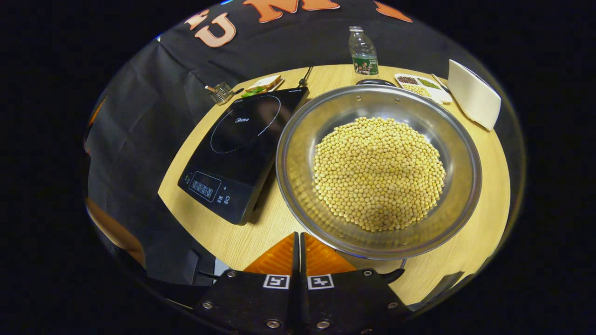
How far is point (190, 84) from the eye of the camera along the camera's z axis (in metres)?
0.607

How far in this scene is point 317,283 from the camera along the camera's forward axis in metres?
0.061

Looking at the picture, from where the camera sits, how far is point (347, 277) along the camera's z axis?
0.064m

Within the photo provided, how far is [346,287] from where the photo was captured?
5.5 cm

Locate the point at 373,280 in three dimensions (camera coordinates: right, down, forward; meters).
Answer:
(0.042, 0.060, 0.057)

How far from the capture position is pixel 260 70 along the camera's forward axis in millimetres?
588

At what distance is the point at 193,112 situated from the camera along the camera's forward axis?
0.786 metres

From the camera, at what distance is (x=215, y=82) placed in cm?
64.1

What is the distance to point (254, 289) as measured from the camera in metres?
0.055

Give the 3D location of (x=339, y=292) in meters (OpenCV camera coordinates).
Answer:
(0.021, 0.060, 0.052)

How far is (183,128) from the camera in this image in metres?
0.773

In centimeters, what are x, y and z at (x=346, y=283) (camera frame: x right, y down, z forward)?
(2.6, 5.9, 5.9)
